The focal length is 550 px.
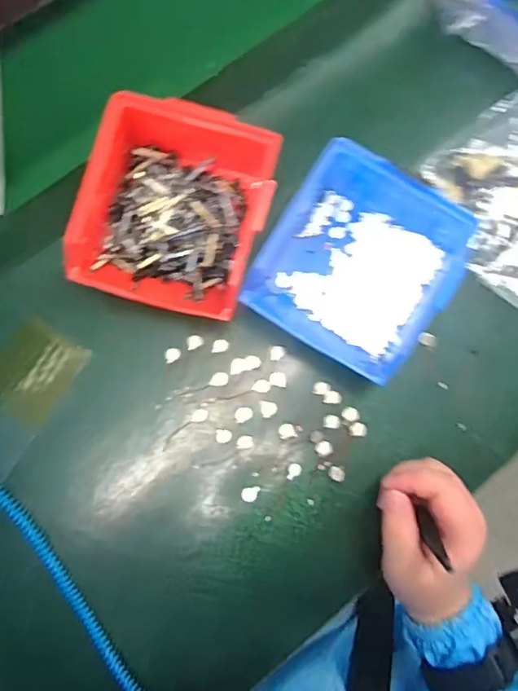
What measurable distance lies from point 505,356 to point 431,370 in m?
0.057

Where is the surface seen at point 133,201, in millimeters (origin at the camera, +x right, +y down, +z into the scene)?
(-99, -113, 430)

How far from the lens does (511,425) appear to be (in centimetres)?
41.5

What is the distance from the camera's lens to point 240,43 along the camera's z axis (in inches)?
18.01

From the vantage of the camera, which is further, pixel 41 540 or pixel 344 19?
pixel 344 19

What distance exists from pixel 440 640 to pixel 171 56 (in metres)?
0.486

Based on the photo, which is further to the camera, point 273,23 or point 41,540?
point 273,23

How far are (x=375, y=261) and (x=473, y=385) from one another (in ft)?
0.406

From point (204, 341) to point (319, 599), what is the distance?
20.8 cm

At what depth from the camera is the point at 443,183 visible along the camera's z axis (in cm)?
42.6

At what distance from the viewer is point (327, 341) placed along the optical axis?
16.32 inches

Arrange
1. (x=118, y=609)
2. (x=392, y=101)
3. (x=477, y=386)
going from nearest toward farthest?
(x=118, y=609), (x=477, y=386), (x=392, y=101)

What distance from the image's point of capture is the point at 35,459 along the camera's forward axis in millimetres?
407

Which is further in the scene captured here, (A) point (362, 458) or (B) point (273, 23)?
(B) point (273, 23)

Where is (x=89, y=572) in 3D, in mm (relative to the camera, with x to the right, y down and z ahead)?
(-120, 162, 388)

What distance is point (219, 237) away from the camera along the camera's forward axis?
1.367ft

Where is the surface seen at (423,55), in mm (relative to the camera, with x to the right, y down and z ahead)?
(139, -246, 462)

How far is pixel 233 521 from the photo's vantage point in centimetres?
39.6

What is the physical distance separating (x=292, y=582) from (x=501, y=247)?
1.000 ft

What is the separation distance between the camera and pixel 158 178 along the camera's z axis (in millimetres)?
429

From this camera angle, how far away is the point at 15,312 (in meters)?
0.435

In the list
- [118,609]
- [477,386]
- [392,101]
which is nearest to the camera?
[118,609]

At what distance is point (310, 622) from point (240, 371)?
0.189m
